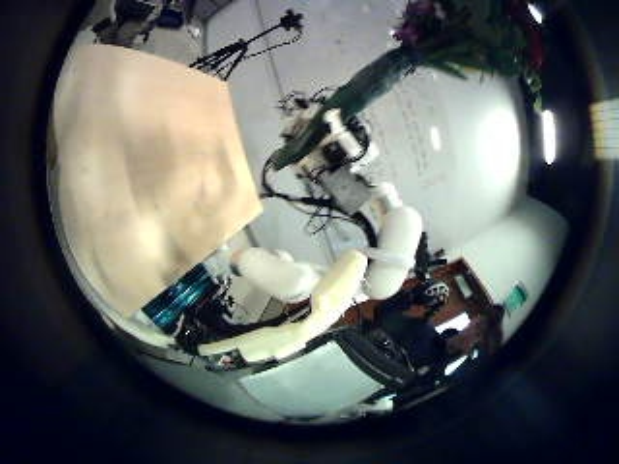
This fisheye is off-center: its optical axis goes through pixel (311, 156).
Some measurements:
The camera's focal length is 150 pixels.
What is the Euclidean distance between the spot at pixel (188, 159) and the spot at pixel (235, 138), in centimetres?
~31.5 cm.
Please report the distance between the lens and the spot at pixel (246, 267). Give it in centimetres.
~32.0 cm.
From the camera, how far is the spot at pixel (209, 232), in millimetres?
~426 mm.
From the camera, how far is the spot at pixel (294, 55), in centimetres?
~110.2 cm.
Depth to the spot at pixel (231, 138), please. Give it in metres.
~0.696 m.
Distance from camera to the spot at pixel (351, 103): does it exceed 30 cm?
No.
